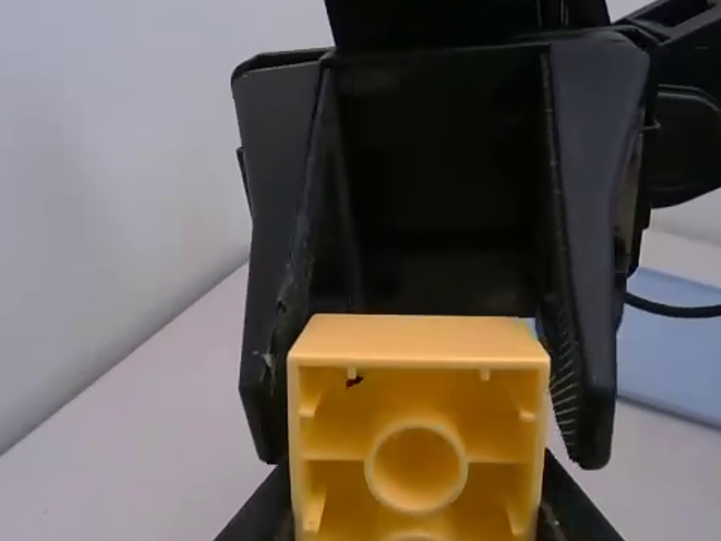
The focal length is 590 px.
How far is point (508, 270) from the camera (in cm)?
14.9
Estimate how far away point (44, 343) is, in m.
0.42
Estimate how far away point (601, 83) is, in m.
0.11
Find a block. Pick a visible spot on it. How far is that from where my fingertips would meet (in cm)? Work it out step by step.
Where the fingertips would meet: at (414, 484), depth ~ 9.5 cm
Block: at (420, 412), depth ~ 7.3 cm
Ahead = object depth - fingertip depth = 7.3 - 9.5 = -2.2 cm
Right of the fingertips ~ 0.1 cm
Down from the fingertips ~ -1.7 cm
Total distance = sqrt(ahead**2 + right**2 + down**2) = sqrt((-2.2)**2 + 0.1**2 + (-1.7)**2) = 2.8 cm
